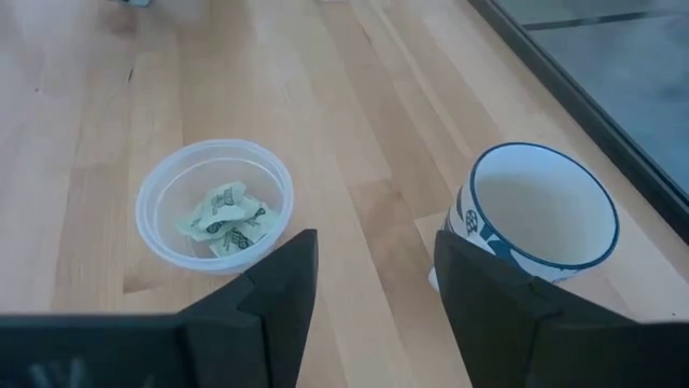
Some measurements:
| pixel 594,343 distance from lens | 4.8 centimeters |
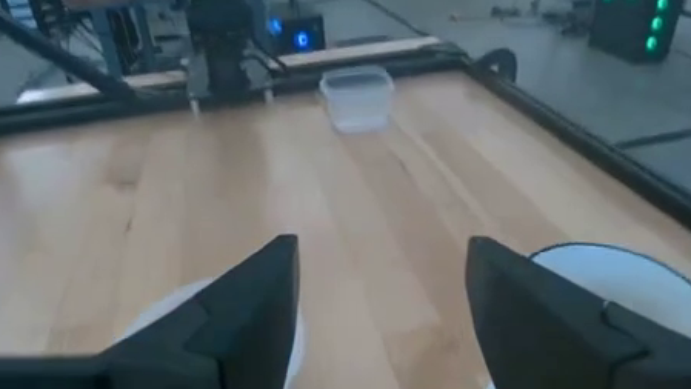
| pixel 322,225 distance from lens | 46.7 centimeters |
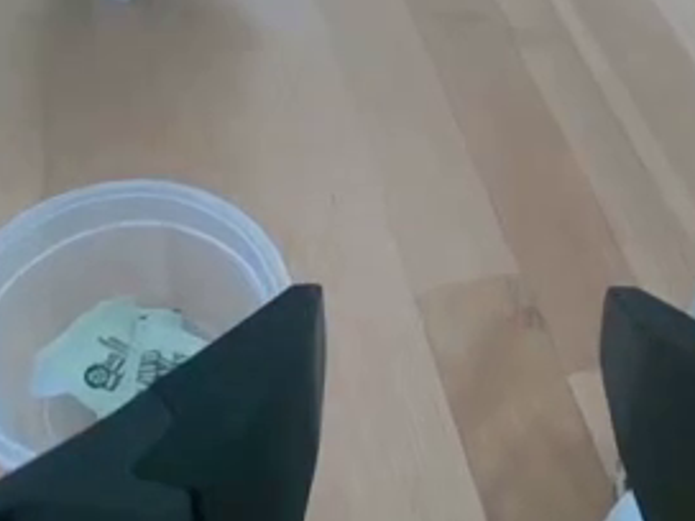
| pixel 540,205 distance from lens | 36.3 centimeters |
